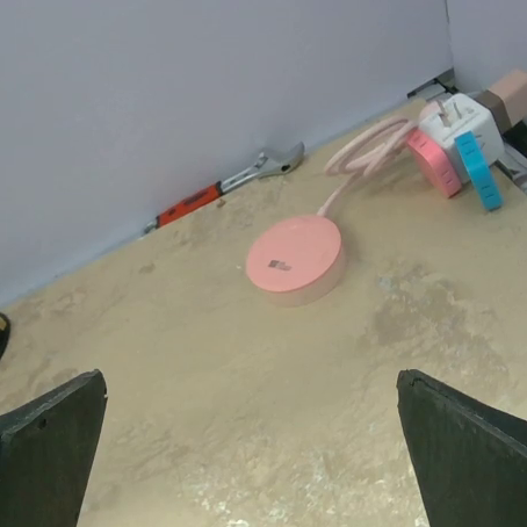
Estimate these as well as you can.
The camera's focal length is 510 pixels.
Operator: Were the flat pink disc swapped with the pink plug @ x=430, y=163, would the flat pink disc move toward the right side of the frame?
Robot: Yes.
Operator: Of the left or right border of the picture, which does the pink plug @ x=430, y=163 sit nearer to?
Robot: Right.
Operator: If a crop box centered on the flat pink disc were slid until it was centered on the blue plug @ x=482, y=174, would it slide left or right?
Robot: Right.
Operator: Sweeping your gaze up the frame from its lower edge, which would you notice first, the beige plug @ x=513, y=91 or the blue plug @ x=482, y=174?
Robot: The blue plug.
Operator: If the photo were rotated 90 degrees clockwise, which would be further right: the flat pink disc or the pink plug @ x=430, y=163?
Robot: The pink plug.
